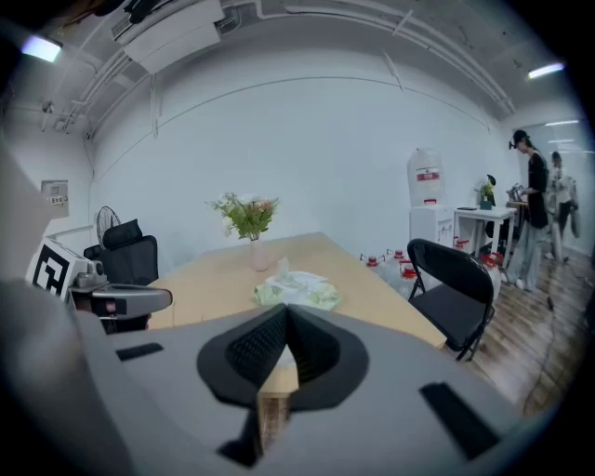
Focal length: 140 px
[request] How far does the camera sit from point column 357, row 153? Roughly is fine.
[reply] About 952 millimeters.
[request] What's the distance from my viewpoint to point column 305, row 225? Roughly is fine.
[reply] About 1068 millimeters.
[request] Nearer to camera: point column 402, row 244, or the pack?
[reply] The pack.
